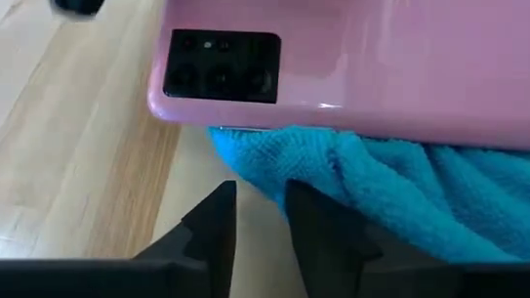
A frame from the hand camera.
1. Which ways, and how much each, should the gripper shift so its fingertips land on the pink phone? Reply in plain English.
40 mm right, 48 mm up and 14 mm forward in the gripper frame.
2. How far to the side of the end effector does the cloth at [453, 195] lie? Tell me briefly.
57 mm right or so.
